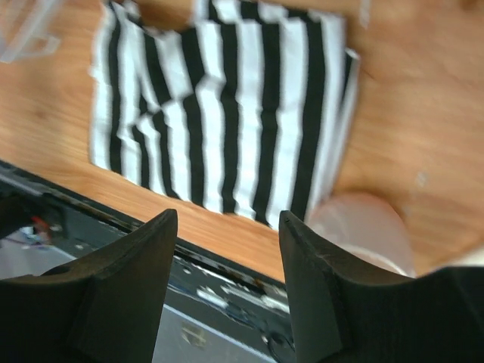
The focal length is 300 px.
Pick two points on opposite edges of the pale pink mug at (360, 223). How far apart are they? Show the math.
Physical size ~ 7.8 cm
Edge pixels: (324, 203), (411, 252)
Size in the image = sqrt((411 - 324)**2 + (252 - 203)**2) = 100 px
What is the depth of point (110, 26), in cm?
28.5
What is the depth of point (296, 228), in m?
0.116
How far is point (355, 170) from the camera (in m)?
0.262
